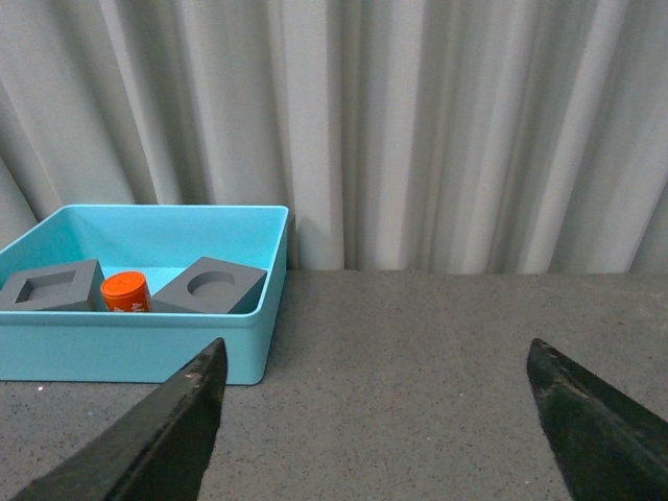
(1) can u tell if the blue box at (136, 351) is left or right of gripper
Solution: left
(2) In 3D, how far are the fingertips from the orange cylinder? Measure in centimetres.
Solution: 40.5
